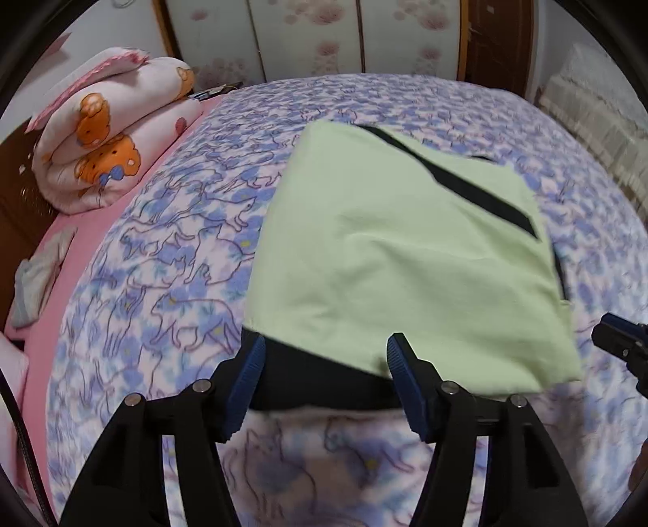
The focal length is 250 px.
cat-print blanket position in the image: (182, 251)
